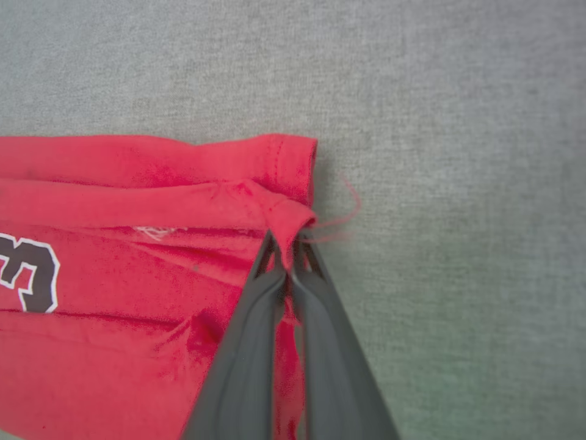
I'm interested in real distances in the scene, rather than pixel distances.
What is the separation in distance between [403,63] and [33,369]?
236 millimetres

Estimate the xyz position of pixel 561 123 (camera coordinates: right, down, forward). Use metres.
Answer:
(0.096, -0.035, 0.104)

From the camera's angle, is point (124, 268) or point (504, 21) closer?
point (504, 21)

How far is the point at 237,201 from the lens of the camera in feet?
0.397

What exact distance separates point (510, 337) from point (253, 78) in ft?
0.483

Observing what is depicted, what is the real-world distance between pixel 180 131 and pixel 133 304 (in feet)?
0.288

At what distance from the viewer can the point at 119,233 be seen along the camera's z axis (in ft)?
0.476

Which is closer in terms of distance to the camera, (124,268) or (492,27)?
(492,27)

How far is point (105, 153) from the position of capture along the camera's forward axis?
0.153 meters

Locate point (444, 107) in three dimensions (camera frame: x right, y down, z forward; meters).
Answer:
(0.059, -0.044, 0.115)

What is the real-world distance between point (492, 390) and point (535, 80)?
0.370 ft

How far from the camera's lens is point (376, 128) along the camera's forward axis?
0.396 feet

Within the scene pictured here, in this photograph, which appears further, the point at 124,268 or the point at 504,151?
the point at 124,268

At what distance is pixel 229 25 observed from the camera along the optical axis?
0.150 m

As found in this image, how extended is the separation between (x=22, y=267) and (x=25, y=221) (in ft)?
0.092

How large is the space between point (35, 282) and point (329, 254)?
16.7 centimetres

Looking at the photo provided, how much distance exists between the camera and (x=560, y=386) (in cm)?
9.6

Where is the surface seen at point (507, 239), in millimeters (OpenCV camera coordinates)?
(75, 7, 104)

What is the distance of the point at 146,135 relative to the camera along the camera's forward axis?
0.149m

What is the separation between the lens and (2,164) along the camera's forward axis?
17.6 centimetres

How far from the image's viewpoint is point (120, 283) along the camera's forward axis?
0.474 ft
